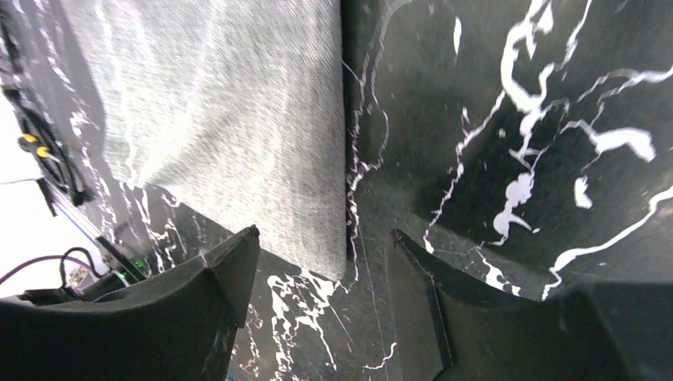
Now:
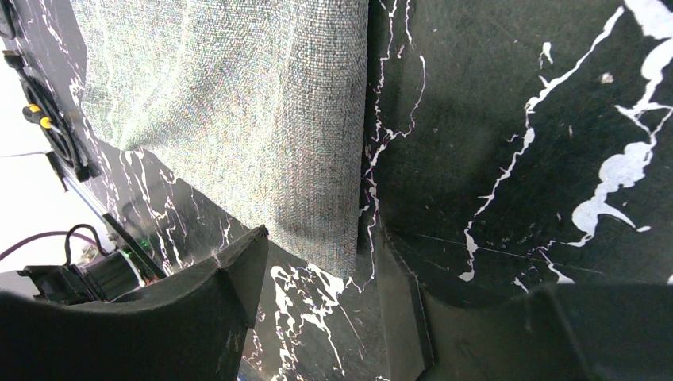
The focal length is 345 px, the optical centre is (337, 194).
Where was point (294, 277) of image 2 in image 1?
[290, 284]
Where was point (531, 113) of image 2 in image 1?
[460, 154]
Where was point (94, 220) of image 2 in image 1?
[86, 243]
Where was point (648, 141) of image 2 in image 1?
[530, 173]
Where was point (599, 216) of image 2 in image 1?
[509, 223]
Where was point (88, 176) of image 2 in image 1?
[82, 201]
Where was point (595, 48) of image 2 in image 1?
[493, 114]
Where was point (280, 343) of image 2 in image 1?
[277, 347]
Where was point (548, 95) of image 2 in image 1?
[469, 142]
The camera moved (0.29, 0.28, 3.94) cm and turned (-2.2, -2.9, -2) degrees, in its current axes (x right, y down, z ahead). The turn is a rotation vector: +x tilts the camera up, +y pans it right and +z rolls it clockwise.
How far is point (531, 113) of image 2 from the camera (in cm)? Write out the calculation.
Match in image 1: (460, 154)
Lens distortion: small
With the camera's turn undone = (460, 154) rotated by (2.2, 2.9, 2) degrees = (482, 144)
Shift in x = 482 - 531 = -49 px
Pixels from centre = 482 - 337 = 145 px
Depth = (focal length * move right - pixels from centre * move ahead) / shift = (345 * 0.29 - 145 * 3.94) / (-49) = (100.05 - 571.3) / (-49) = -471.25 / (-49) = 9.6 cm
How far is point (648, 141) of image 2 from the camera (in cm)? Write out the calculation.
Match in image 1: (530, 173)
Lens distortion: small
With the camera's turn undone = (530, 173) rotated by (2.2, 2.9, 2) degrees = (555, 166)
Shift in x = 555 - 648 = -93 px
Pixels from centre = 555 - 337 = 218 px
Depth = (focal length * move right - pixels from centre * move ahead) / shift = (345 * 0.29 - 218 * 3.94) / (-93) = (100.05 - 858.92) / (-93) = -758.87 / (-93) = 8.2 cm
